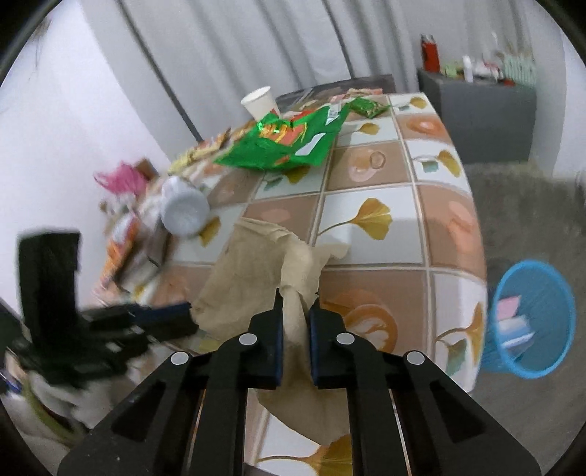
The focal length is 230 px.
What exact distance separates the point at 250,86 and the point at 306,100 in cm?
50.7

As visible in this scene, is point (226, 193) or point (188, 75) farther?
point (188, 75)

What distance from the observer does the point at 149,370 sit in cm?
16.4

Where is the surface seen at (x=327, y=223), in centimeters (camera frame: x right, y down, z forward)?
(2.6, -1.8, 20.7)

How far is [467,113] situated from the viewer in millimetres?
609

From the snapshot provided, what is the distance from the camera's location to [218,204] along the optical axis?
30.4cm

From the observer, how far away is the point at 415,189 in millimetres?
196

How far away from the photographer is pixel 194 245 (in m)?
0.262

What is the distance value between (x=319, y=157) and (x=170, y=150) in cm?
123.9

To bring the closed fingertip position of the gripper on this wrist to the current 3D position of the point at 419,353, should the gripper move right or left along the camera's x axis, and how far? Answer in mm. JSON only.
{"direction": "right", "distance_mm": 41}

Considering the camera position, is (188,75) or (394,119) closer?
(394,119)

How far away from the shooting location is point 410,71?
0.731m

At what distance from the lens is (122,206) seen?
0.969m

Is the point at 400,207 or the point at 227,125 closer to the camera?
the point at 400,207

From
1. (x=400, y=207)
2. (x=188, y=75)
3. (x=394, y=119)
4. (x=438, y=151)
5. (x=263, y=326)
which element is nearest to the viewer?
(x=263, y=326)

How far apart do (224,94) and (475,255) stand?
127.2 centimetres

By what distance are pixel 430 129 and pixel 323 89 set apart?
2.119 feet

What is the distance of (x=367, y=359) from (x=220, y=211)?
10.68 inches

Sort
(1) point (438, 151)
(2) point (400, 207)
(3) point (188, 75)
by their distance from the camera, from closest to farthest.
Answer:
(2) point (400, 207) → (1) point (438, 151) → (3) point (188, 75)

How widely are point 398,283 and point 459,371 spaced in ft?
0.263

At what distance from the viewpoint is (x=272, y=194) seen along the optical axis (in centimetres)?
26.9

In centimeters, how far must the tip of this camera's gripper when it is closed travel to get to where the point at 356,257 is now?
6.7

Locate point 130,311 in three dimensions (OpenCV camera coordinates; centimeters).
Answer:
(-14.8, 6.0, 14.9)

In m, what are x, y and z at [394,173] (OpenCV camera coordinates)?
(0.102, -0.075, 0.219)

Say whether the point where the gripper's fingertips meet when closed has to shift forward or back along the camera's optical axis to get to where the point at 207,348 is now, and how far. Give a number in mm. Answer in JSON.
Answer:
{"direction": "forward", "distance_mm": 36}

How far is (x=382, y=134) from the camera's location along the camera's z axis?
0.910ft

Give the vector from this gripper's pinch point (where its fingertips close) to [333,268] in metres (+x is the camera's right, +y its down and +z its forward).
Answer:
(0.025, -0.017, 0.045)
